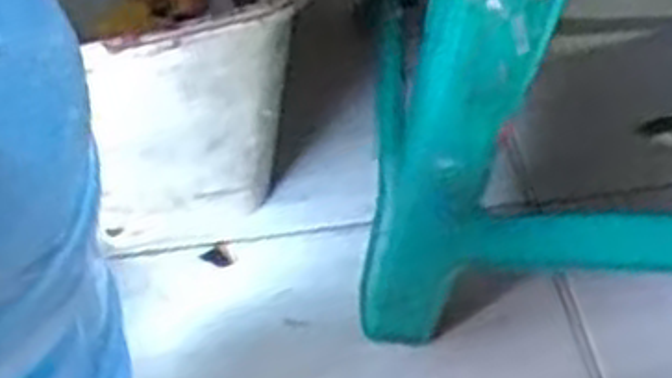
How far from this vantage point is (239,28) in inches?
31.63

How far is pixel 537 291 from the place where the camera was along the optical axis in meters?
0.955

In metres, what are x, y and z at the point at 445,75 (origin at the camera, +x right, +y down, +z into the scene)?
(0.063, -0.066, 0.776)

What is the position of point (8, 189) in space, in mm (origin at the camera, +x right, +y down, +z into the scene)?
(-158, 1, 628)

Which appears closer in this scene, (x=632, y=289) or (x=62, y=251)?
(x=62, y=251)

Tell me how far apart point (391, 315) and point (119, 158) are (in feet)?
0.719

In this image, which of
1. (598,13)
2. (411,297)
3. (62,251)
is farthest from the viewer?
(598,13)

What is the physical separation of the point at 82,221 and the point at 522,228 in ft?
1.014

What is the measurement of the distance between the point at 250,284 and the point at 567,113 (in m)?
0.302

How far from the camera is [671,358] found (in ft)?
3.079

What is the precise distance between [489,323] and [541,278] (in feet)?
0.162

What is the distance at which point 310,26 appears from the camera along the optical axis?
3.687ft

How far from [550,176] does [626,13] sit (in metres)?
0.217

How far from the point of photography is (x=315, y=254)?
98.4 cm

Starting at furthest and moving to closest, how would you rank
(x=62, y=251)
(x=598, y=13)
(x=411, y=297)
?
1. (x=598, y=13)
2. (x=411, y=297)
3. (x=62, y=251)

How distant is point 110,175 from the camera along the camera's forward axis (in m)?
0.894

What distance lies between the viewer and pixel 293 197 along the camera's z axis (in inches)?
40.23

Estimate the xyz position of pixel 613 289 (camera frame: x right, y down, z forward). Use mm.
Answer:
(194, 70, 953)

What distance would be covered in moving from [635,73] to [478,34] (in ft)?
1.346

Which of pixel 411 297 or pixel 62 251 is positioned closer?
pixel 62 251

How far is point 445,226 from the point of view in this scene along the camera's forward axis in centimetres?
86.2

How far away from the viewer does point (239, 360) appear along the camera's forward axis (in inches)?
36.84
